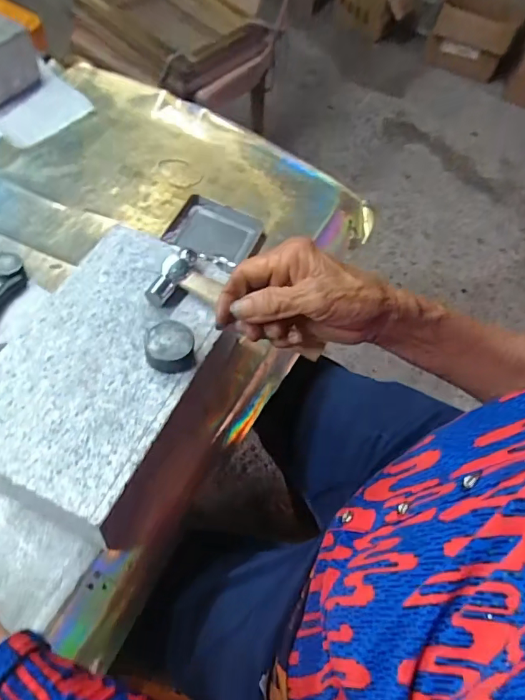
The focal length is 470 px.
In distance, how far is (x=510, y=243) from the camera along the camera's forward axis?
4.975 feet

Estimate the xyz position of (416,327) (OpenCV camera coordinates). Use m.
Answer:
(0.107, -0.011, 0.349)

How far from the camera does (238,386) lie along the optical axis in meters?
0.495

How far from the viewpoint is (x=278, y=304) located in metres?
0.323

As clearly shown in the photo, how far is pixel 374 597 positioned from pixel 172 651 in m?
0.217

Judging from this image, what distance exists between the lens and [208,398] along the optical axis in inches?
19.19

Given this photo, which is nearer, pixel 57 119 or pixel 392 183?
pixel 57 119

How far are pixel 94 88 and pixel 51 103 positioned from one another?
85mm

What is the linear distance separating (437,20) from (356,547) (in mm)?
2094

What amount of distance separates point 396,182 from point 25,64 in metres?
1.182

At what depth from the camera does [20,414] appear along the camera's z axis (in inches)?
12.95

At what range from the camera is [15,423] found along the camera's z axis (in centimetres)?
32.5

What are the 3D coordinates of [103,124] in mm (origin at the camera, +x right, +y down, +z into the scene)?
(-218, -293, 666)

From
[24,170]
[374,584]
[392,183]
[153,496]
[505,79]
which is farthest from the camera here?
[505,79]

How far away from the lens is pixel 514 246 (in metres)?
1.515

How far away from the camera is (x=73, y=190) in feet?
1.926

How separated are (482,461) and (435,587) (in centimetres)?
8.6

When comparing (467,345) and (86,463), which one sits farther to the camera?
(467,345)

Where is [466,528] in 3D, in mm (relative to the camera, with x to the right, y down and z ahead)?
(103, 94, 239)

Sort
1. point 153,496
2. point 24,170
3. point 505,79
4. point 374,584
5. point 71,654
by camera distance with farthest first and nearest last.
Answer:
1. point 505,79
2. point 24,170
3. point 153,496
4. point 71,654
5. point 374,584

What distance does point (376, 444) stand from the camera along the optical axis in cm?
50.4

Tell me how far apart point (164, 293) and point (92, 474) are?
16.1cm
